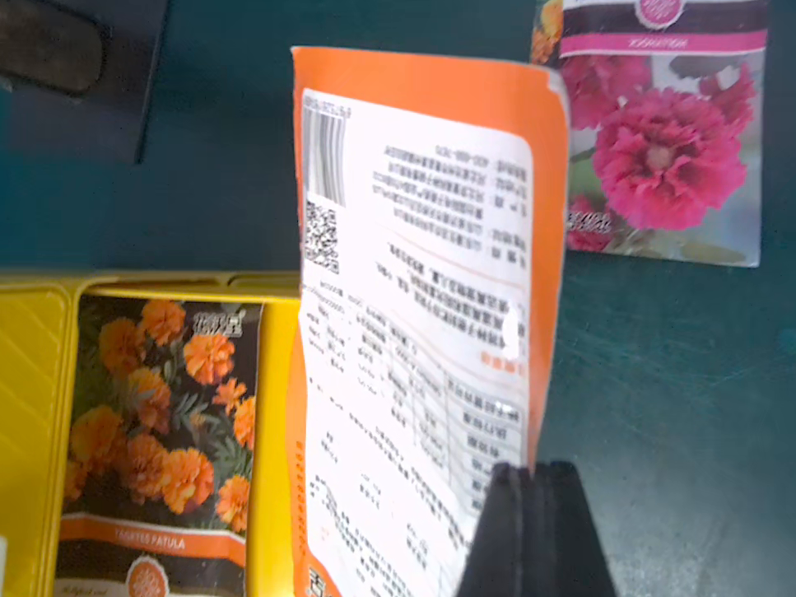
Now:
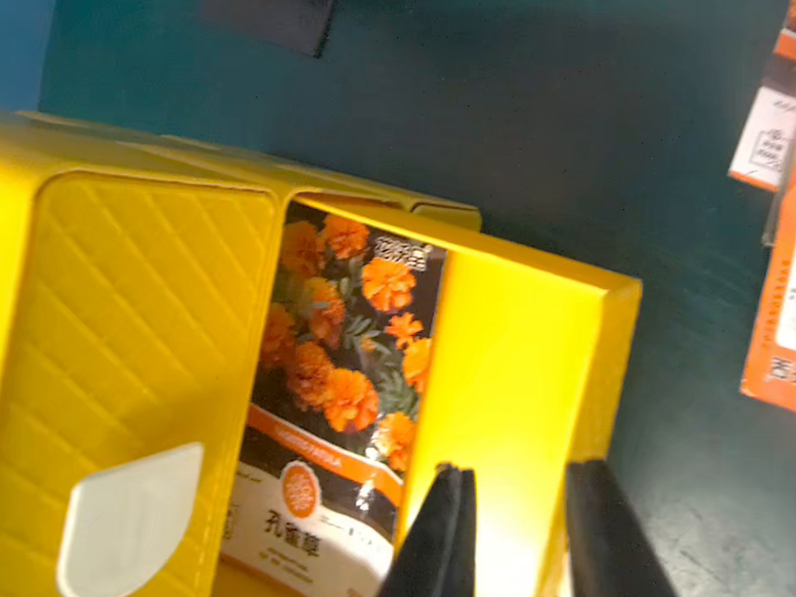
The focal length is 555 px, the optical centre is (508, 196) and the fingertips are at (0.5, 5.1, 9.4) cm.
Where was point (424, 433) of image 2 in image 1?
[260, 489]
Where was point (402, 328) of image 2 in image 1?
[228, 394]
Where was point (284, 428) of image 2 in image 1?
[124, 528]
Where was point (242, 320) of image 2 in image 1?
[41, 413]
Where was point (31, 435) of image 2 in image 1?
out of view
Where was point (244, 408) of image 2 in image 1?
[57, 501]
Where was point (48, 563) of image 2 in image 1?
out of view
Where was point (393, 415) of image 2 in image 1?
[230, 480]
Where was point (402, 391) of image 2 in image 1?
[236, 454]
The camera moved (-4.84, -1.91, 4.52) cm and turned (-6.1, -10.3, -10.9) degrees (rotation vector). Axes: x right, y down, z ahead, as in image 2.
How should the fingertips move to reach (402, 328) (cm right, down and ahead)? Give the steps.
Match in image 1: (228, 394)
Lens distortion: small
With the camera's turn undone = (228, 394) rotated by (6.1, 10.3, 10.9) degrees = (326, 277)
Parallax in x = 326 - 402 = -76 px
Pixels from centre = 326 - 508 = -182 px
Depth = (focal length * move right - pixels from centre * move ahead) / parallax = (555 * (-4.84) - (-182) * 4.52) / (-76) = (-2686.2 - (-822.64)) / (-76) = -1863.56 / (-76) = 24.5 cm
Right of the camera: about -4.7 cm
Down from the camera: about 5.5 cm
From the fingertips = (right, down, depth) - fingertips = (-4.7, 5.5, 24.5) - (0.5, 5.1, 9.4) = (-5.2, 0.4, 15.1) cm
Would the fingertips close on that exact spot? no
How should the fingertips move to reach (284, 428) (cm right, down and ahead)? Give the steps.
Match in image 1: (124, 528)
Lens distortion: small, but non-square pixels can throw off triangulation
Depth: about 26.3 cm
Right of the camera: about -10.6 cm
Down from the camera: about 10.3 cm
From the fingertips = (right, down, depth) - fingertips = (-10.6, 10.3, 26.3) - (0.5, 5.1, 9.4) = (-11.1, 5.2, 16.9) cm
Would the fingertips close on that exact spot? no
